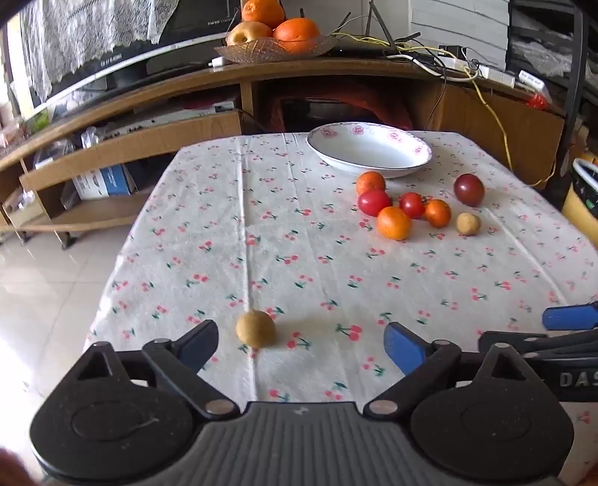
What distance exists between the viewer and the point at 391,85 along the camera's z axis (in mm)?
660

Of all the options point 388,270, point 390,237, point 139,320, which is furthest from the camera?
point 390,237

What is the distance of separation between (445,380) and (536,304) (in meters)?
0.212

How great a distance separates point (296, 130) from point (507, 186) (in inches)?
16.87

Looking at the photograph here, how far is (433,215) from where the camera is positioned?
0.874 ft

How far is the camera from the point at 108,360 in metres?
0.068

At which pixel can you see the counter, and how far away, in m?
[336,268], 0.233 m

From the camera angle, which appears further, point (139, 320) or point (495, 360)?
point (139, 320)

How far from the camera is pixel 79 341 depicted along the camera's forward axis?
1.562ft

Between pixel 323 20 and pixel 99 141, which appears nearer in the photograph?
pixel 99 141

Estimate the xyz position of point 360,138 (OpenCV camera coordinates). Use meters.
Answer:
(0.101, -0.200, 0.428)

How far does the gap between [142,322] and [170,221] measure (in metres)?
0.133

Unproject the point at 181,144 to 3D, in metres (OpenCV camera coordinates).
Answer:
(-0.227, -0.218, 0.466)

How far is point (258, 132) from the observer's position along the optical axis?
19.86 inches

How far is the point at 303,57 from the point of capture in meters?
0.411

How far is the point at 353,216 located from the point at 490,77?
65.6 centimetres

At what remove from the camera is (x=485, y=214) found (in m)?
0.292

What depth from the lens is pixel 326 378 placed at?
0.534 feet
